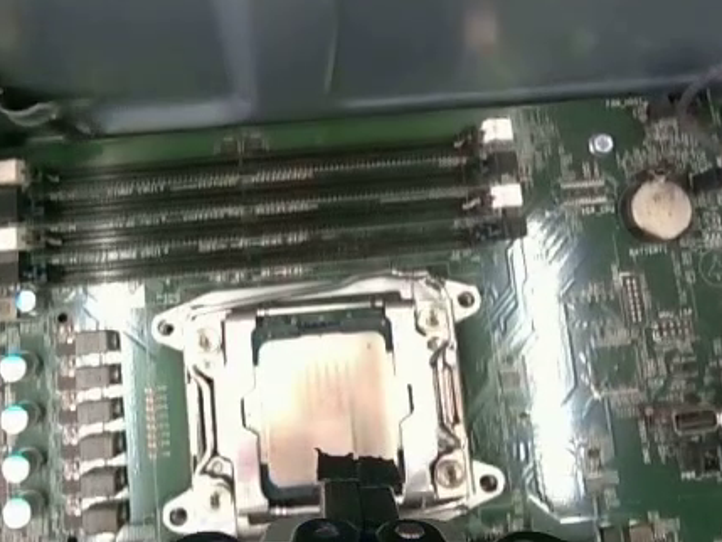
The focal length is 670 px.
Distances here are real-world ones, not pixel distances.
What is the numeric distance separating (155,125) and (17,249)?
0.06m

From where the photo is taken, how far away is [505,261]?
0.22 metres

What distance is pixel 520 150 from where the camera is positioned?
22.5 centimetres

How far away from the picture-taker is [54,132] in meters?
0.20

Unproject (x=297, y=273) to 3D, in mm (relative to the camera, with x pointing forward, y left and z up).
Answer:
(212, 21, -1)

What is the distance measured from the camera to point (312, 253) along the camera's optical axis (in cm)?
21.3

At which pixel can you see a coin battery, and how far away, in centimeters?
[655,207], 22.2 centimeters

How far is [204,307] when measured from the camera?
0.676ft

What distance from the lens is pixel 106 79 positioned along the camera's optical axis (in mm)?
176

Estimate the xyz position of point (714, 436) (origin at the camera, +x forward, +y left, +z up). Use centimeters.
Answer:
(22.2, -11.2, -5.2)

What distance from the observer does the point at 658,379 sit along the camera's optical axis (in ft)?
0.73

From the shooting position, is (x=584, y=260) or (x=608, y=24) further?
(x=584, y=260)

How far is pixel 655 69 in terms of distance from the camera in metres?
0.22

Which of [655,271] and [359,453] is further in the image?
[655,271]

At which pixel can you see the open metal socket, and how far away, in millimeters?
(201,399), 203 millimeters

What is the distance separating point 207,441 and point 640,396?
0.14 metres

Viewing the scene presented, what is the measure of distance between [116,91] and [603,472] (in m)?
0.19

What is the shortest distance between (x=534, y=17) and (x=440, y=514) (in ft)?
0.48

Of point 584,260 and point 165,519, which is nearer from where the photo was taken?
point 165,519
